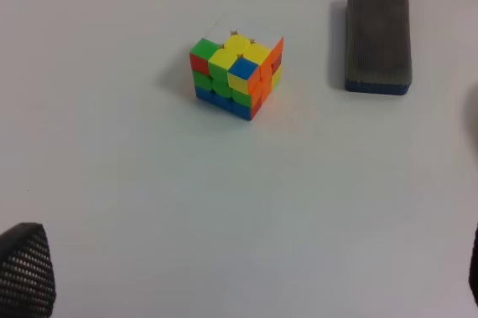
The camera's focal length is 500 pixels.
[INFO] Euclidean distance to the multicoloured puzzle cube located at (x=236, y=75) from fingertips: 20.6 centimetres
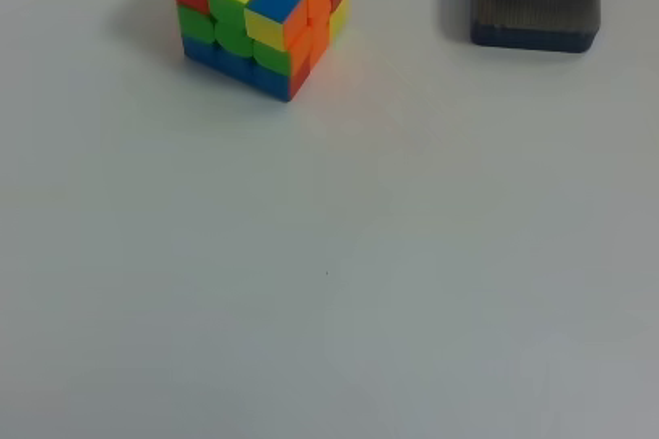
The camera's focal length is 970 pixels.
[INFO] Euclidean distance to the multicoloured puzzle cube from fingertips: 21.8 centimetres
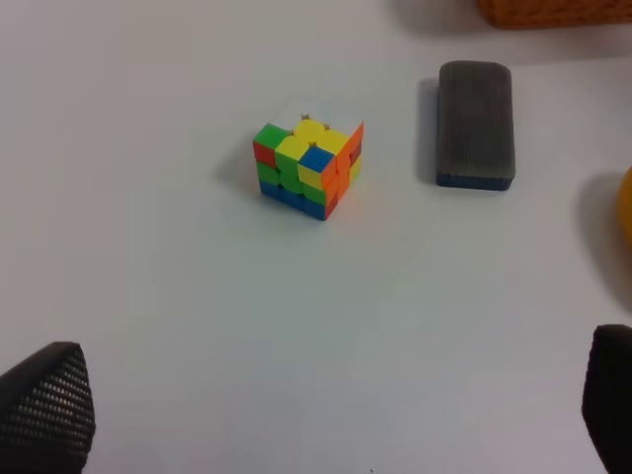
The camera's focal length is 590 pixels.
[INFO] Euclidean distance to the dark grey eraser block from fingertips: 23.3 centimetres
